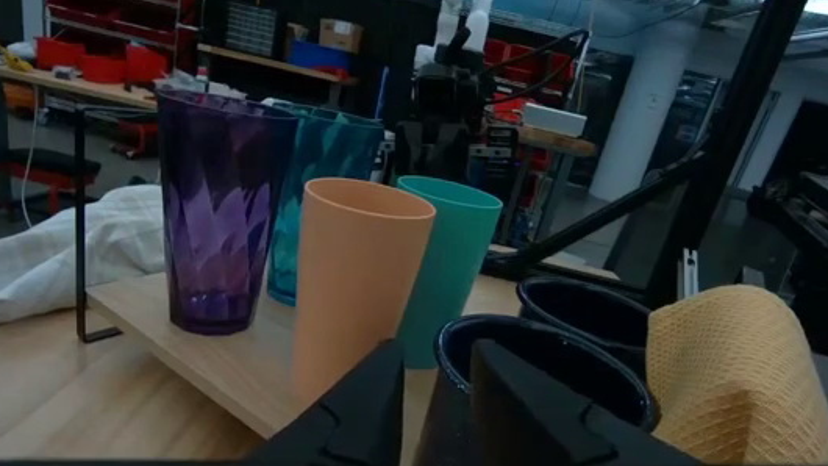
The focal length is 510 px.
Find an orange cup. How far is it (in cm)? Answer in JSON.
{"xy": [366, 219], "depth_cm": 25.9}
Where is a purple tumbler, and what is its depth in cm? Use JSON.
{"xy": [227, 136], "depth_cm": 30.7}
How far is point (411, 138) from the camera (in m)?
0.54
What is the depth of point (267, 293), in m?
0.46
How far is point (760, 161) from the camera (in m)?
4.94
